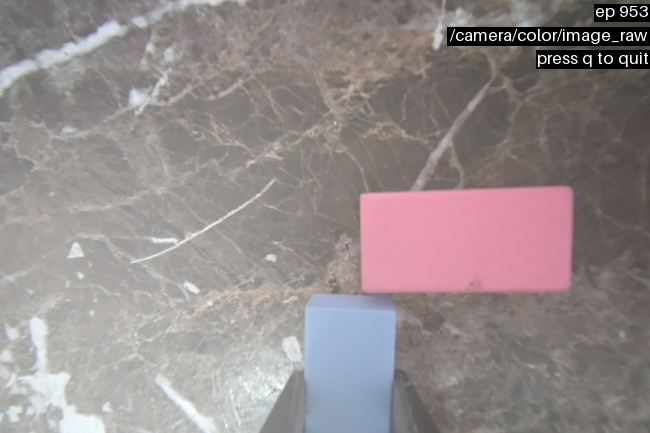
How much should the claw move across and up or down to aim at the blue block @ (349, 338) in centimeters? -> right 0.1 centimetres, then up 2.4 centimetres
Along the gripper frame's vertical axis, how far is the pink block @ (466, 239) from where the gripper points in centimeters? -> up 5.2 centimetres
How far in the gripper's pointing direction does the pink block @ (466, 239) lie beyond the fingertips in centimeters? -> roughly 0.7 centimetres
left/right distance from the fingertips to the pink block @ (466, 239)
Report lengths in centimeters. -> right 3.5 centimetres
